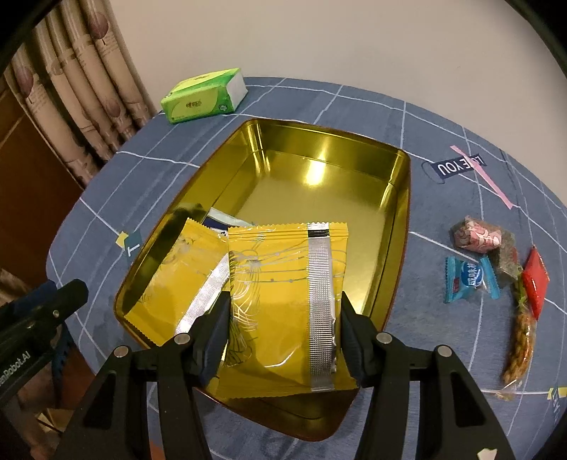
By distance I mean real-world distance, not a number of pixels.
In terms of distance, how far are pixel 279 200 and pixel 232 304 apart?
0.421ft

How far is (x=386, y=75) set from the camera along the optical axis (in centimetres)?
27.9

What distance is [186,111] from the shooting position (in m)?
0.30

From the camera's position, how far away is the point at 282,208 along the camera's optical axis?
8.11 inches

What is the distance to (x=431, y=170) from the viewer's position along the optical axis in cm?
21.6

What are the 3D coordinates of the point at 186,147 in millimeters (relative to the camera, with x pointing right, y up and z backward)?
(-142, 138, -281)

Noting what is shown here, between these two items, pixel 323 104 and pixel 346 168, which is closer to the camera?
pixel 346 168

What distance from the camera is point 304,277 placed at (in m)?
0.11

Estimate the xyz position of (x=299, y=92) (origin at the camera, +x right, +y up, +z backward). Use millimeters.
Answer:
(32, 266, -328)

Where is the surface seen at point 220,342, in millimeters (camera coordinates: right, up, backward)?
(-27, -45, -86)

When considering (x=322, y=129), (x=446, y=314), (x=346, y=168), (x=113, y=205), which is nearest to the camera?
(x=446, y=314)

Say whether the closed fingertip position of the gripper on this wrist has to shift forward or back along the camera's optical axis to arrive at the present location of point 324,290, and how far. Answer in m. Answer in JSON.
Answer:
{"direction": "back", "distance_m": 0.025}

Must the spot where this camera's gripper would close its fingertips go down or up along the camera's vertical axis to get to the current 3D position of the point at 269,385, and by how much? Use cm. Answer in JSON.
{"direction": "down", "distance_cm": 3.6}

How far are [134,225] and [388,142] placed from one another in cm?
33.9

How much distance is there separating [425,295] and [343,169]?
15.3cm

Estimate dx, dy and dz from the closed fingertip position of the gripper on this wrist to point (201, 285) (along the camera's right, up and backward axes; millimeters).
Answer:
(-57, 6, -11)

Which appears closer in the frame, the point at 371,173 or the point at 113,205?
the point at 371,173

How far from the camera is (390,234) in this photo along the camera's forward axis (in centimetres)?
18.2

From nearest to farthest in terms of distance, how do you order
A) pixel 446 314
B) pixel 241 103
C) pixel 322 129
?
1. pixel 446 314
2. pixel 322 129
3. pixel 241 103

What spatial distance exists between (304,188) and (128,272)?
0.18 m

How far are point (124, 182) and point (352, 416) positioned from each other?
0.40 metres

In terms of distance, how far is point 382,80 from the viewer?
29.2cm

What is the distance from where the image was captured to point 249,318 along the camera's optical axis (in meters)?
0.10

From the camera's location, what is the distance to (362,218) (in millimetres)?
193

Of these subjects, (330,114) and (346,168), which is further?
(330,114)

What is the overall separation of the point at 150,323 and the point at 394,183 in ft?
0.83

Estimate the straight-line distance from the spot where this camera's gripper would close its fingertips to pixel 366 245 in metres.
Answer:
0.09
